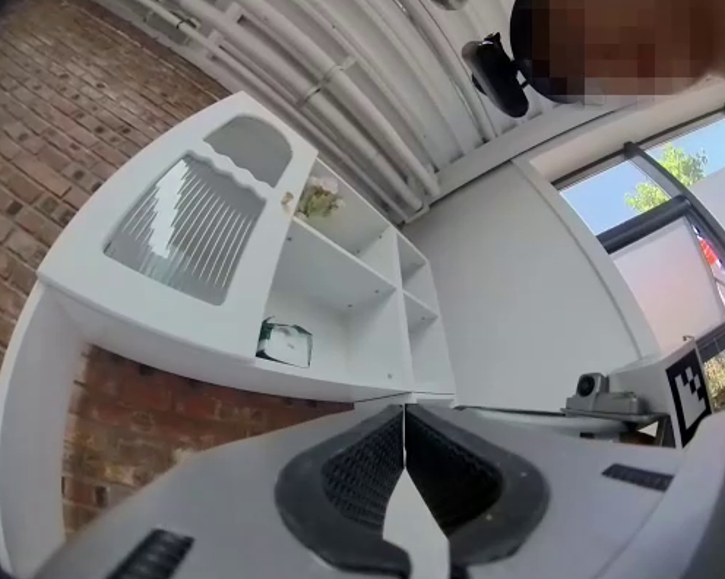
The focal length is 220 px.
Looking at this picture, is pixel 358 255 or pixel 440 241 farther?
pixel 440 241

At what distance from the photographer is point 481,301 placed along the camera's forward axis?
1124 millimetres

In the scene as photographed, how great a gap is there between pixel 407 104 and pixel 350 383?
1805mm

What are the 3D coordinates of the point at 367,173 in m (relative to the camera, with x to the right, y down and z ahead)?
(0.016, -0.792, 1.412)

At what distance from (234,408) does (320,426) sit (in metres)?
0.60

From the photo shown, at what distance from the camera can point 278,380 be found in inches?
15.80

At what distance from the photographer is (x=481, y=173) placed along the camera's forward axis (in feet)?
4.83

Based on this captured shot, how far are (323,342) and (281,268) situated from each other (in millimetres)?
277

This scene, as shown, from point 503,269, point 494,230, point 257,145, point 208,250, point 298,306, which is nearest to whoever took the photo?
point 208,250

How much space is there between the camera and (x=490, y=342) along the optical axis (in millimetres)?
996

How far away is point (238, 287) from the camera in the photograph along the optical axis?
0.33 metres

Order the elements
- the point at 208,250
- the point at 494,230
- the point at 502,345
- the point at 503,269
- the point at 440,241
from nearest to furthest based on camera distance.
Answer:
the point at 208,250 < the point at 502,345 < the point at 503,269 < the point at 494,230 < the point at 440,241

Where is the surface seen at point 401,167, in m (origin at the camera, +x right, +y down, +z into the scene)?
(0.256, -0.886, 1.457)

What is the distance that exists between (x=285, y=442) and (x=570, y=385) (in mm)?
1136

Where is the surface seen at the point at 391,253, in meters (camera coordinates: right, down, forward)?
(0.110, -0.141, 0.852)

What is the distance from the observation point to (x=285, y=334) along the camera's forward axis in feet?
1.26

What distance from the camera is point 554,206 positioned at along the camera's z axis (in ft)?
3.23

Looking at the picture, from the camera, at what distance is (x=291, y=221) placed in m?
0.51

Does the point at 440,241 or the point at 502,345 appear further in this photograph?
the point at 440,241

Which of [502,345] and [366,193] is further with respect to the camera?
[366,193]

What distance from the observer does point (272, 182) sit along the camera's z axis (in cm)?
47.8

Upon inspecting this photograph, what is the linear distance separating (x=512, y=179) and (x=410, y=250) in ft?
3.63
